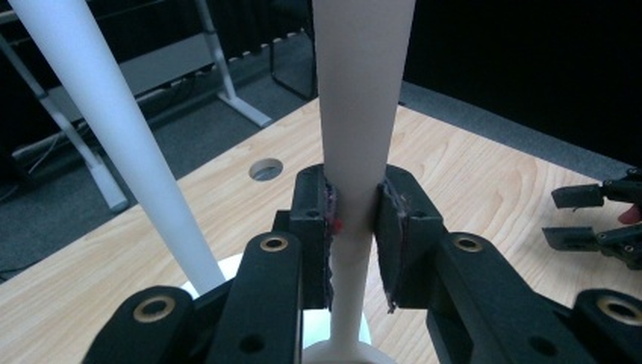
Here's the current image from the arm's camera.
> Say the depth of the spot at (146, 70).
1.428 m
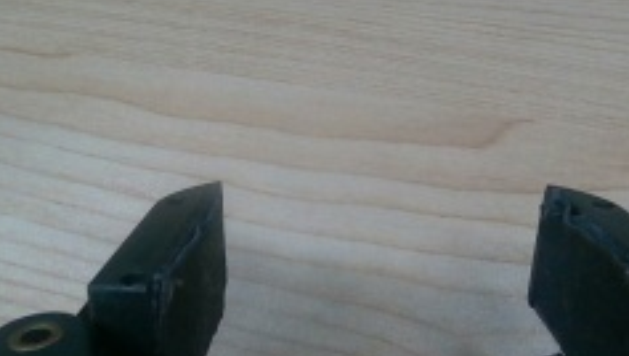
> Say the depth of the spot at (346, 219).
0.139 m
